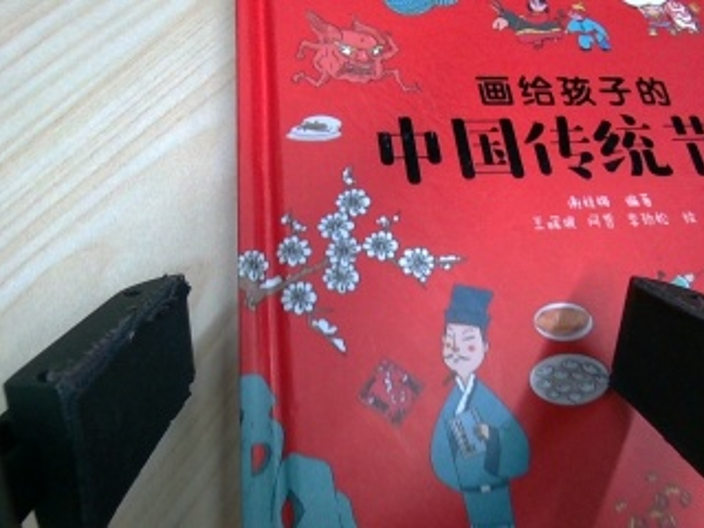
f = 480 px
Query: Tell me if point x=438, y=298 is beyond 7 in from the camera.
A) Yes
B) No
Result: B) No
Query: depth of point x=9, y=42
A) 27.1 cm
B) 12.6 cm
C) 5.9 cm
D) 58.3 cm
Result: B) 12.6 cm
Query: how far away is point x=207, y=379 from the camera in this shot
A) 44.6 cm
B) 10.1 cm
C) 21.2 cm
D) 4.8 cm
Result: B) 10.1 cm
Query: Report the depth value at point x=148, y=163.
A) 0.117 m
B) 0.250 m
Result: A) 0.117 m
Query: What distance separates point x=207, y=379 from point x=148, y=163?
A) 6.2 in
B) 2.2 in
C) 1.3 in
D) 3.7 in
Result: B) 2.2 in
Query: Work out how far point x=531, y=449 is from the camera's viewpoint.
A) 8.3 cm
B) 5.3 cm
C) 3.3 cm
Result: A) 8.3 cm
